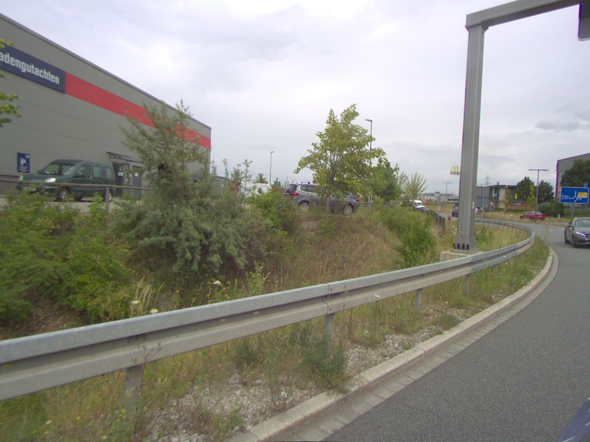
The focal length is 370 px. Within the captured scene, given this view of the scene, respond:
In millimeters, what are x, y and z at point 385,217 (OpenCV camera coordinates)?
(4381, -162, 17451)

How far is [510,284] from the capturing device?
7595 millimetres

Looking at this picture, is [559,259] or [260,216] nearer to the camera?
[260,216]

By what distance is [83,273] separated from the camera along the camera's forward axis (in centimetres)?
691

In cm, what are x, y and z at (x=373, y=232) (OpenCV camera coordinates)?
(352, 50, 1624)

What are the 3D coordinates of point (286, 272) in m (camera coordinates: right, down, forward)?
(-0.25, 1.53, 11.48)

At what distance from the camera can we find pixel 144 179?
27.5 feet

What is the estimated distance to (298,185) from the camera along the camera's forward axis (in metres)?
19.9

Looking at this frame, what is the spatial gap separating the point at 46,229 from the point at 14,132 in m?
11.2

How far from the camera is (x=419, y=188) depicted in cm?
4292

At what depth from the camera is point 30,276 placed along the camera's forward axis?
6504 mm

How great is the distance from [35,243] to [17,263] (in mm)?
438

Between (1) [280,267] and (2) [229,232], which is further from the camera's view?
(1) [280,267]

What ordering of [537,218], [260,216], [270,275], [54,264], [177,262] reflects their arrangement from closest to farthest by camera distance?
[54,264], [177,262], [270,275], [260,216], [537,218]

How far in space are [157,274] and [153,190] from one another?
1829 millimetres

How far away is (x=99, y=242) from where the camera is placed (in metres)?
8.48

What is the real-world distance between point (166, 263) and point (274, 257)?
11.3ft

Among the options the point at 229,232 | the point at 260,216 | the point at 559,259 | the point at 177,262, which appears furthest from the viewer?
the point at 559,259

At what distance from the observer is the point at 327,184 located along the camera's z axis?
604 inches

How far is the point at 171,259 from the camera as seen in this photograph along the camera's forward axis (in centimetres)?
911

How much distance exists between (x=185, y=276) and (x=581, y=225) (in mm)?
19009

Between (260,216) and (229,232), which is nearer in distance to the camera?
(229,232)

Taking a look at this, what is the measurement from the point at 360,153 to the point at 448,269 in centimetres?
854
